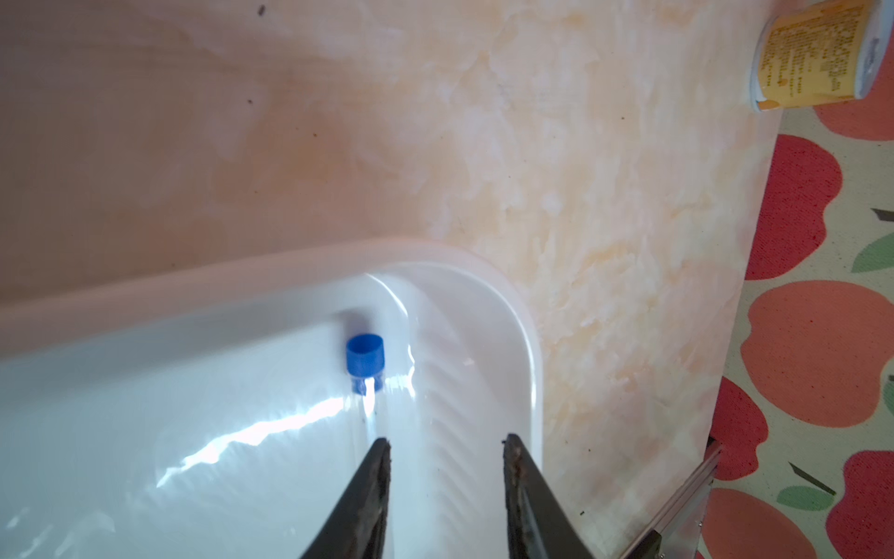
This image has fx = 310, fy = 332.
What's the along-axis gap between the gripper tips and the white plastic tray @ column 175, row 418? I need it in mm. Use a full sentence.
The along-axis distance from the fingertips to the white plastic tray @ column 175, row 418 works out to 9 mm.

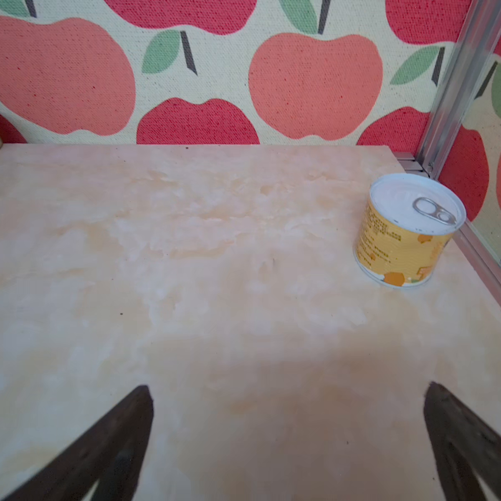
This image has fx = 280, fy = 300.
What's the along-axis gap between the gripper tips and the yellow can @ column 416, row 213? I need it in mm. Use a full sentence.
The along-axis distance from the fingertips to the yellow can @ column 416, row 213 works out to 149 mm.

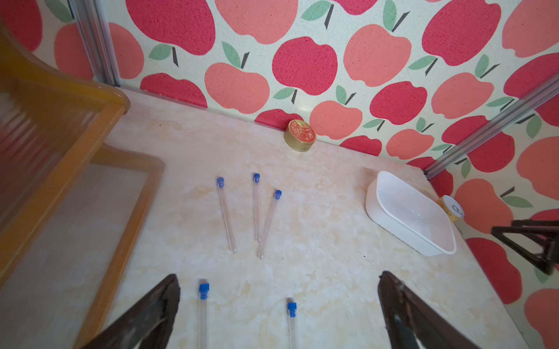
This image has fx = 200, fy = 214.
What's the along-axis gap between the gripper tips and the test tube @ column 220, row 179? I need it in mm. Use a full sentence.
The along-axis distance from the fingertips to the test tube @ column 220, row 179 works out to 329 mm.

